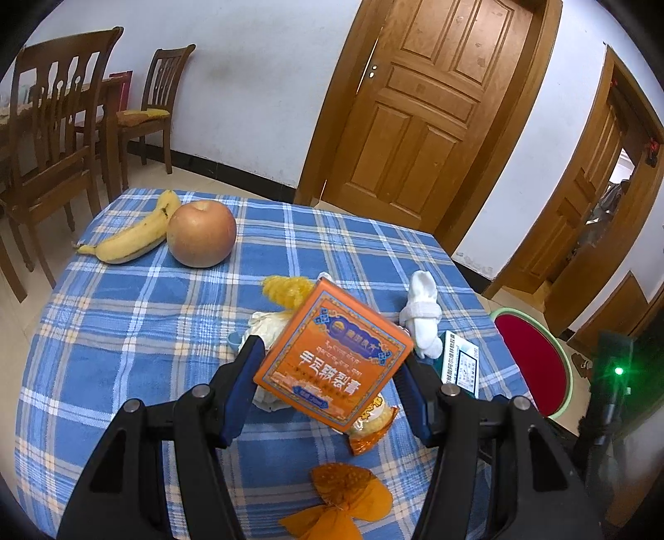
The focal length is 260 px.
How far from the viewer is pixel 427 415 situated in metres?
0.068

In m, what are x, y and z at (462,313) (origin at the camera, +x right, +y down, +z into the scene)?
(0.188, 0.054, 0.322)

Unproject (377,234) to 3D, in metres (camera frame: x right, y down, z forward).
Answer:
(0.077, -0.064, 0.402)

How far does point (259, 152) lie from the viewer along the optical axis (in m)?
1.348

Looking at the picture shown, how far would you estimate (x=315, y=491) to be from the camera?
126mm

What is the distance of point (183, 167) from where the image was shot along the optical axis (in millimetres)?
1516

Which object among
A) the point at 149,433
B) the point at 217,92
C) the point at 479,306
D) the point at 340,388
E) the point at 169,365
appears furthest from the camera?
the point at 217,92

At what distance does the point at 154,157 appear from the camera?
1.457 meters

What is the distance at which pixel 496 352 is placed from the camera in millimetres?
281

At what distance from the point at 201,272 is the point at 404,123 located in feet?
4.746

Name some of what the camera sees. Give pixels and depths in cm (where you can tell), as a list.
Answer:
- snack packet [369,424]: 15.8 cm
- banana [133,233]: 19.9 cm
- orange carton [332,357]: 9.3 cm
- blue plaid table [125,332]: 15.8 cm
- orange wrapper [349,499]
- apple [202,233]: 20.6 cm

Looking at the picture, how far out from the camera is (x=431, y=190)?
1.416m

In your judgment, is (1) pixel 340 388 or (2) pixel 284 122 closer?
(1) pixel 340 388

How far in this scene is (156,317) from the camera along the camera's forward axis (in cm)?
18.2

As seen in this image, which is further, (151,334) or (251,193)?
(251,193)

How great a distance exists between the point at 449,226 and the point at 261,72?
1.379 m

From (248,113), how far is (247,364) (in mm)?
1532

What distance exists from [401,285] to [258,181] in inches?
54.43
